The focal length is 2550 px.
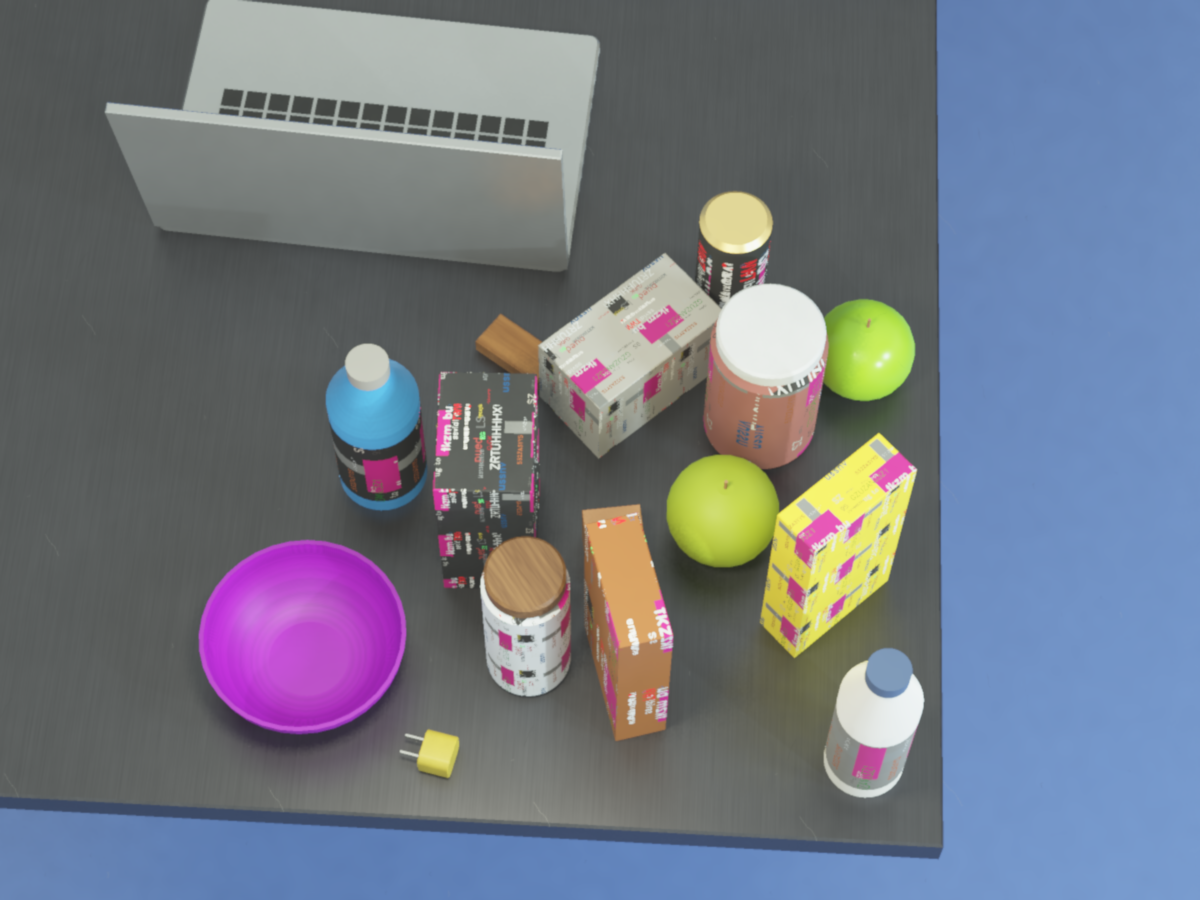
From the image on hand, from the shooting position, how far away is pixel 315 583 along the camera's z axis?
1.84 m

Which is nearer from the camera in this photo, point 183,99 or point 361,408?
point 361,408

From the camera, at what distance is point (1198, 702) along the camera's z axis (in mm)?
2577

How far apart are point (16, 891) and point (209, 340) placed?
781mm

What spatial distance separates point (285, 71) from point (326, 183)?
0.714 feet

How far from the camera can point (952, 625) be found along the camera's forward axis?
8.573 ft

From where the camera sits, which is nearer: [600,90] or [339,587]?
[339,587]

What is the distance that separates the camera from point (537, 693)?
181.5cm

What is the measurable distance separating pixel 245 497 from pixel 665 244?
1.265ft

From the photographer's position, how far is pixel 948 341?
2.77 meters

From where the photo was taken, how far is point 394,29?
2075 millimetres

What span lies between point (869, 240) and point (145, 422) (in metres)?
0.58

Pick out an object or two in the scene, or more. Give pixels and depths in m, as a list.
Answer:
- box (627, 626): 1.662 m
- bottle (873, 724): 1.680 m

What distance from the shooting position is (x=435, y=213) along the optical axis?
190.3 cm

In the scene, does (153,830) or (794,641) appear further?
(153,830)

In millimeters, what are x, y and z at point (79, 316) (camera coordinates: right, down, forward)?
(-401, -103, 1964)

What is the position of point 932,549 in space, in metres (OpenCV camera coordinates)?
(0.245, 0.073, 1.879)

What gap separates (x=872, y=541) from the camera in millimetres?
1758
